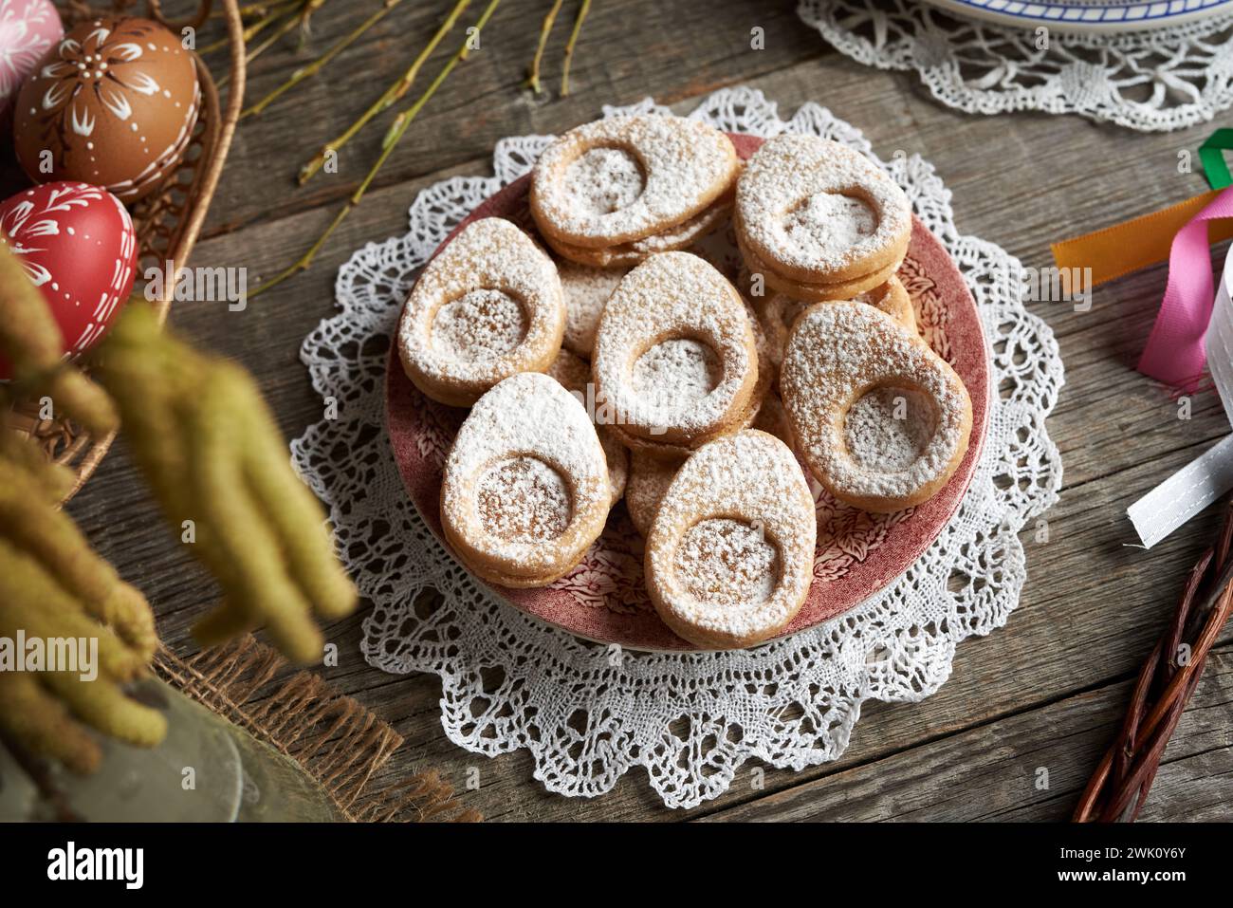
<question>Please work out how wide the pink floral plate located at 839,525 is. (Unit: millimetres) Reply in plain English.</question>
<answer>198 mm or so.</answer>
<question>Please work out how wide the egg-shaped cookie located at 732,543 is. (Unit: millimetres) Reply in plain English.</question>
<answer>55 mm or so.</answer>
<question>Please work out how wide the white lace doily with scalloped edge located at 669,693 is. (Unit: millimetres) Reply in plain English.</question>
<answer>257 mm or so.</answer>
